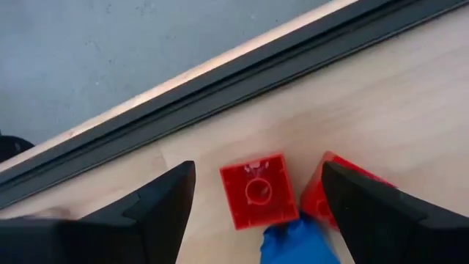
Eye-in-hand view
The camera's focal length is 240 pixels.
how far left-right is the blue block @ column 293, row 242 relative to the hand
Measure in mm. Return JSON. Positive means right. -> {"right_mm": 16}
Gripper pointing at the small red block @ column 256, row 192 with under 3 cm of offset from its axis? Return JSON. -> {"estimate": true}
